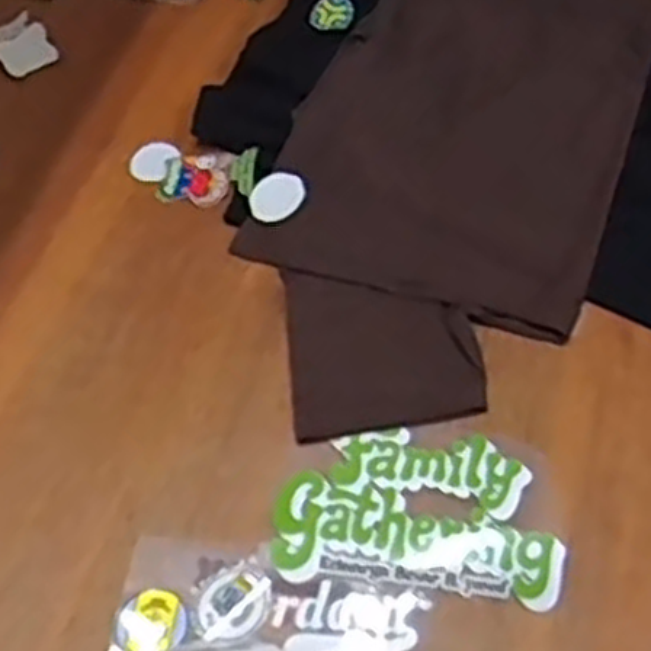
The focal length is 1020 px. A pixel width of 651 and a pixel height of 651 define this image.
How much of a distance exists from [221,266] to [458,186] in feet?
0.829

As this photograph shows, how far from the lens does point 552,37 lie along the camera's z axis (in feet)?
3.778

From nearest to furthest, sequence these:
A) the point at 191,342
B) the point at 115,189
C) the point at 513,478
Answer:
the point at 513,478 → the point at 191,342 → the point at 115,189

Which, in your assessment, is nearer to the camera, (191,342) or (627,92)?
(191,342)

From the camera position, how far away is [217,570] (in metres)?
0.884

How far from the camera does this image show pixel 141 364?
996 millimetres

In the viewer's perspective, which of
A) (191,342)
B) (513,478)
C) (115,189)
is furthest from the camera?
(115,189)

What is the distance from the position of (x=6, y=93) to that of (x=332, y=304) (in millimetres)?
495

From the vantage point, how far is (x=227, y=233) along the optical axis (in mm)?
1067

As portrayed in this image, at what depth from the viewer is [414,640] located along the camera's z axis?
2.733ft

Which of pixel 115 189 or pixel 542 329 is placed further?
pixel 115 189

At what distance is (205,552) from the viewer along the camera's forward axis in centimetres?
89.1

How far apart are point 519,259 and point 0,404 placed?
19.47 inches

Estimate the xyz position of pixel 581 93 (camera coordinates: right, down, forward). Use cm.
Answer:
(29.2, -26.4, 111.6)

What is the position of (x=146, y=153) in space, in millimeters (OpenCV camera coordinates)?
(-194, -191, 1130)

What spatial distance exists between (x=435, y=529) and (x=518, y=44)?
583 millimetres

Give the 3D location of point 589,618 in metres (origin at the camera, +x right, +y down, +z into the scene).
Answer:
(0.212, 0.231, 0.834)

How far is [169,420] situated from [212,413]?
0.039 metres

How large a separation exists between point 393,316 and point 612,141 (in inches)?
12.73

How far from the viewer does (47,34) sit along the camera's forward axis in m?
1.250

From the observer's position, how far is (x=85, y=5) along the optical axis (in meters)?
1.280

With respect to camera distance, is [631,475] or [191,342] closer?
[631,475]

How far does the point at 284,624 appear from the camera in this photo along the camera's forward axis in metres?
0.854
